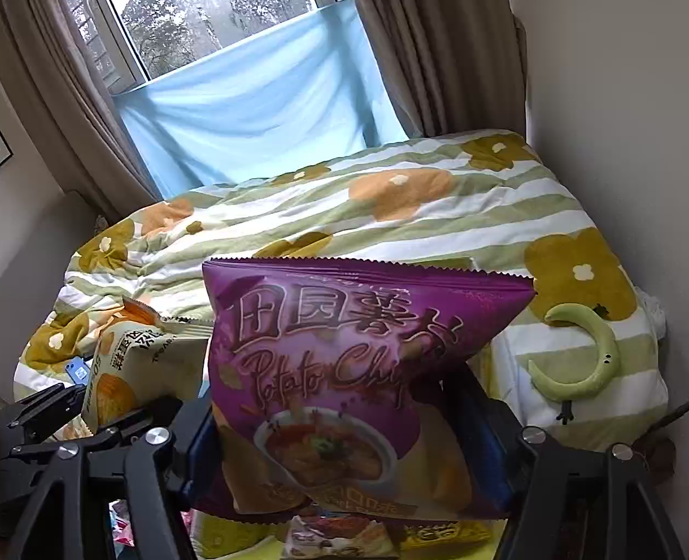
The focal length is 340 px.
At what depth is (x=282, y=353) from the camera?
0.277 feet

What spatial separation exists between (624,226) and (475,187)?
0.45m

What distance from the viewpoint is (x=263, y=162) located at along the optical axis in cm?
144.7

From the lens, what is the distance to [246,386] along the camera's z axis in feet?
0.27

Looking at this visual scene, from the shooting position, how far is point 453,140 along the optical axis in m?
1.09

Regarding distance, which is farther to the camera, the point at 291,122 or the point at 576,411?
the point at 291,122

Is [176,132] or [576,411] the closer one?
[576,411]

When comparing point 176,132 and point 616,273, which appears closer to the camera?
point 616,273

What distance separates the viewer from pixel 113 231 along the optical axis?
117.2 cm

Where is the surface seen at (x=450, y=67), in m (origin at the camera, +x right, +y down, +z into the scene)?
(0.411, -0.820, 1.061)

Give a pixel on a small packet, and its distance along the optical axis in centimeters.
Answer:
[339, 542], 21.9 centimeters

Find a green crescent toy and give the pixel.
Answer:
[607, 349]

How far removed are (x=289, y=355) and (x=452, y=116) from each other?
4.544 feet

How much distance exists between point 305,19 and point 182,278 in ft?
3.59

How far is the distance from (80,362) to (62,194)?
1.00 metres

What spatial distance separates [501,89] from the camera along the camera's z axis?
109.7 cm

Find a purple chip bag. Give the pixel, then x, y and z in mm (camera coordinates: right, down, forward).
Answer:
(348,383), at (1, 25, 79)

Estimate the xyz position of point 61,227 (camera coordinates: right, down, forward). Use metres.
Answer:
(-1.364, -0.257, 1.169)

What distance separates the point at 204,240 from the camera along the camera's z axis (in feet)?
3.43

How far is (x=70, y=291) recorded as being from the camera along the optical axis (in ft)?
3.11
